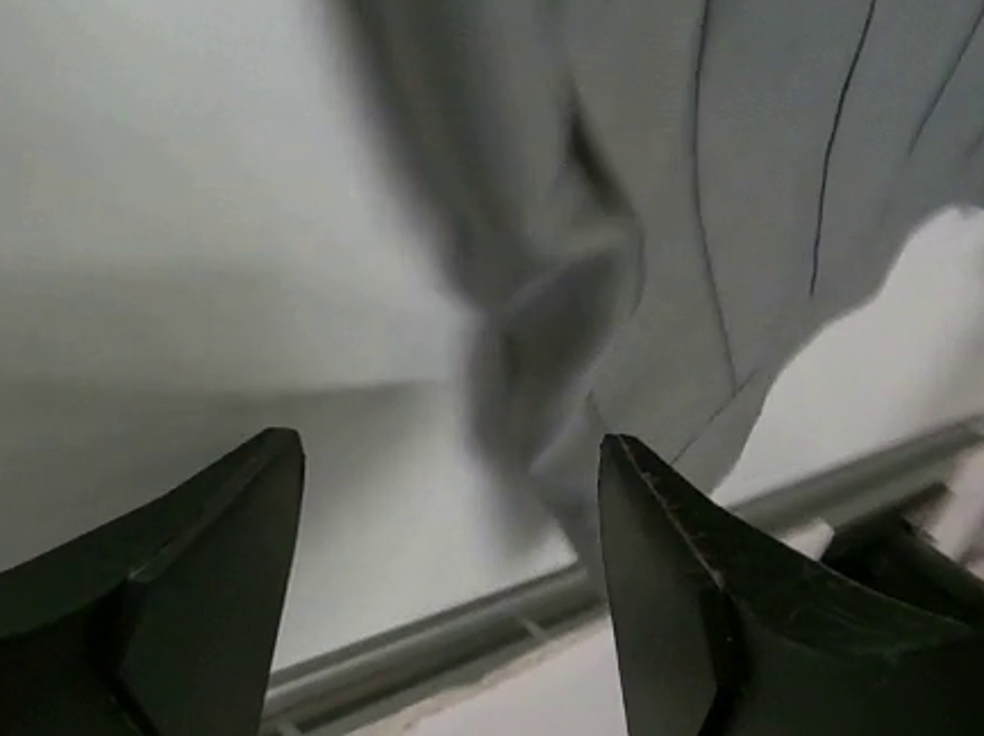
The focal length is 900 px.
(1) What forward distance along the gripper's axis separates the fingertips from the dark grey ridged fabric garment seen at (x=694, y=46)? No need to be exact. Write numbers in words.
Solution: Two inches.
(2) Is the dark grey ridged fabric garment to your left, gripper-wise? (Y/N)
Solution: N.
